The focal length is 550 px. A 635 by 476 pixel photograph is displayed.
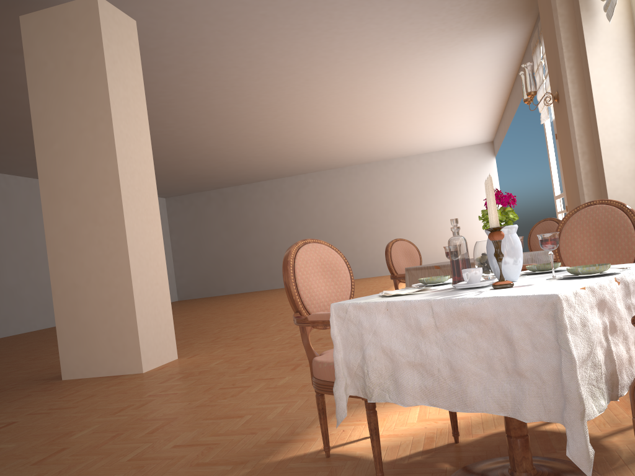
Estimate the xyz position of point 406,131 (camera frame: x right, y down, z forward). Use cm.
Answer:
(243, -309, 1501)

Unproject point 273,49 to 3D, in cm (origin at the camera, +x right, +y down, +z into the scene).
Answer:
(-65, -288, 813)

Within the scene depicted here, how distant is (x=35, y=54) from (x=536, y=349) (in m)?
5.66

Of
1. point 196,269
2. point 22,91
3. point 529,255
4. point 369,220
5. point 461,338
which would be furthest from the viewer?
point 196,269

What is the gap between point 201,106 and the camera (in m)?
10.4

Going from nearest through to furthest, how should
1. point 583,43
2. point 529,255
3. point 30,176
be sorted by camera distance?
point 529,255
point 583,43
point 30,176

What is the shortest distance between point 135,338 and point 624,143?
4458mm

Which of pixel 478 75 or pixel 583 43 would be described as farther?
pixel 478 75

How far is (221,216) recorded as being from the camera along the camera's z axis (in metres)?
20.7

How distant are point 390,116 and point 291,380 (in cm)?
1015

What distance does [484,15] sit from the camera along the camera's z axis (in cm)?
788

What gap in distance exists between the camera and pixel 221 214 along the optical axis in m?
20.7

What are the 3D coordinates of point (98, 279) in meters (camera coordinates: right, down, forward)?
(-2.08, 0.33, 5.24)

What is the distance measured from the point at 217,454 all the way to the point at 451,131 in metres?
14.5

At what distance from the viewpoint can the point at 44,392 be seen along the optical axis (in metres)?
4.81

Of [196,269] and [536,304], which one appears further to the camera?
[196,269]

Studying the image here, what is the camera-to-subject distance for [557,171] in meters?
7.87

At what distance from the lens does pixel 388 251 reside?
4924mm

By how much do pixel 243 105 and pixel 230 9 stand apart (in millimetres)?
3998

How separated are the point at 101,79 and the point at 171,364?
283 centimetres

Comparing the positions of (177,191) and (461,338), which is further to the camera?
(177,191)

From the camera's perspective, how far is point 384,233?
19231 millimetres

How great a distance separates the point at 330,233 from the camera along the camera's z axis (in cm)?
1969
